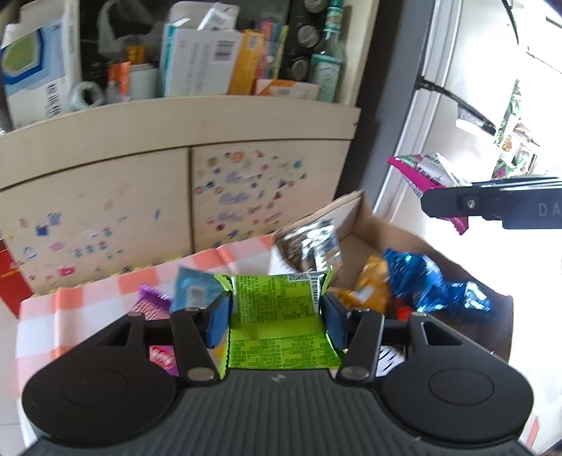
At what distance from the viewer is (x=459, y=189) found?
12.0cm

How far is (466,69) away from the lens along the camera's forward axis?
0.287m

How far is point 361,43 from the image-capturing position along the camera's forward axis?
0.309m

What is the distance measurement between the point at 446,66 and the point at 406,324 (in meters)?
0.400

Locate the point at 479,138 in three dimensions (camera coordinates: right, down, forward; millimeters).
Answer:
(510, -245, 478)

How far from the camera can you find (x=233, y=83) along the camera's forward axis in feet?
0.918

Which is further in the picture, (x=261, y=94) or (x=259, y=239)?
(x=259, y=239)

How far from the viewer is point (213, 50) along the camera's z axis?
8.47 inches

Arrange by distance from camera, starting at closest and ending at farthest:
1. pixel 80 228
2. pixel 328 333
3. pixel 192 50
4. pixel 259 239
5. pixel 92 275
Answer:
pixel 328 333
pixel 192 50
pixel 80 228
pixel 92 275
pixel 259 239

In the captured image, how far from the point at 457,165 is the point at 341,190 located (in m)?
0.282

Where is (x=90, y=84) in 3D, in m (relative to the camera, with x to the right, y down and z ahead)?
(-0.200, -0.163, 0.191)

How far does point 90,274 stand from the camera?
287 millimetres

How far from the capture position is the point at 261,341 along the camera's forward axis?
0.419 feet

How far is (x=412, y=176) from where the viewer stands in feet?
0.493

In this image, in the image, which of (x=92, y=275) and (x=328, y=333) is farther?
(x=92, y=275)

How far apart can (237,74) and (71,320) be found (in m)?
0.360

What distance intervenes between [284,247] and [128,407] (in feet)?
0.777

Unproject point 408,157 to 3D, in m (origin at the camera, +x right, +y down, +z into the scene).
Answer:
(0.088, -0.052, 0.154)

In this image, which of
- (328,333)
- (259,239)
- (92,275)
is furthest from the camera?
(259,239)

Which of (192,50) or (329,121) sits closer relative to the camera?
(192,50)

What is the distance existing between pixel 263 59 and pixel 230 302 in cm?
34.2

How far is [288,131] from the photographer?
0.334 meters

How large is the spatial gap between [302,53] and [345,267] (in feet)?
1.125
